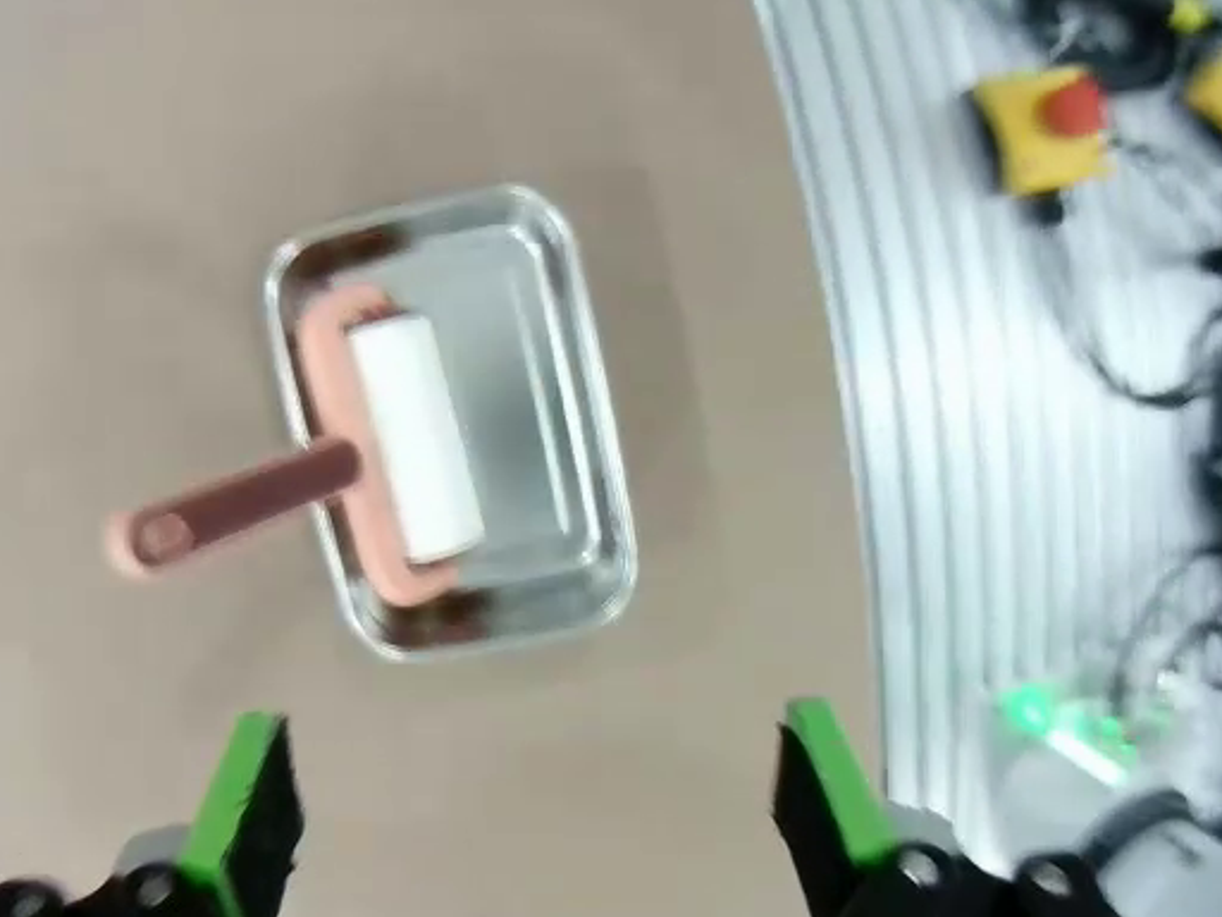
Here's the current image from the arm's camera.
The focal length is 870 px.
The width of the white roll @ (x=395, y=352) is 4 centimetres.
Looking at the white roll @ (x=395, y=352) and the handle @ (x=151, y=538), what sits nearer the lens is the handle.
